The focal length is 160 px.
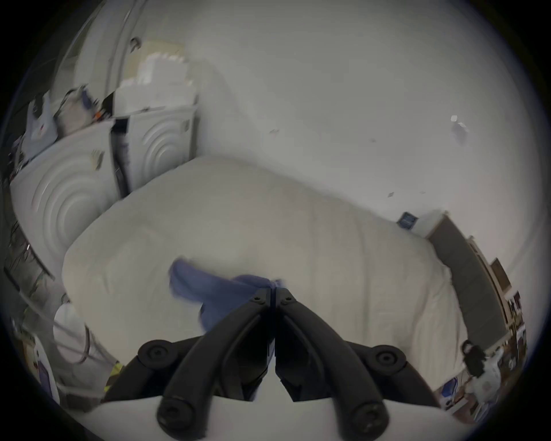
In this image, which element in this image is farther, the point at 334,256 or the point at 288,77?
the point at 288,77

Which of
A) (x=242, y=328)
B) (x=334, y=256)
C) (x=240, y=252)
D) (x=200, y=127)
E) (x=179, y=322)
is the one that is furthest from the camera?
(x=200, y=127)

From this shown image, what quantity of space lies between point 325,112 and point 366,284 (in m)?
0.99

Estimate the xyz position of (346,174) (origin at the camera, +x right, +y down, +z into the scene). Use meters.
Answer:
(0.498, -0.329, 1.046)

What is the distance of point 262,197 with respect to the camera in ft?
2.66

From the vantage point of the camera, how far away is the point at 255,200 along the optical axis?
2.522ft

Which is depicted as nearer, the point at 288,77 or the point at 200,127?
the point at 288,77

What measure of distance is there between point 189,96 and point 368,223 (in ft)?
4.86

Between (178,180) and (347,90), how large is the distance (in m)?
1.12

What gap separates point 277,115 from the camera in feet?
3.05

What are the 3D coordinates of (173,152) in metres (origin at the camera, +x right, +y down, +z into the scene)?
(-0.673, -0.453, 0.868)

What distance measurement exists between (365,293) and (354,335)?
7.04 inches

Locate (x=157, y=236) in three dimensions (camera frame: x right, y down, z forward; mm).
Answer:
(-401, 53, 456)

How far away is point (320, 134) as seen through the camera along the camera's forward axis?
0.94 m

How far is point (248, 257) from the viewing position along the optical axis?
509 millimetres

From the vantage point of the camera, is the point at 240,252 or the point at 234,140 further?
the point at 234,140

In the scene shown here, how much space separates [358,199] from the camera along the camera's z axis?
112.6 centimetres

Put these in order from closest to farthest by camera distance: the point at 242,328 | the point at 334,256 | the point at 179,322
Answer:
the point at 242,328, the point at 179,322, the point at 334,256

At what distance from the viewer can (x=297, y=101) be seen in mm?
852

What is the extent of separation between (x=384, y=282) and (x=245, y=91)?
136.6 centimetres

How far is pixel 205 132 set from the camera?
1.09 m

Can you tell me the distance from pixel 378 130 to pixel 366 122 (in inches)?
3.92

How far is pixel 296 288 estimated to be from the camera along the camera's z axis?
0.47m
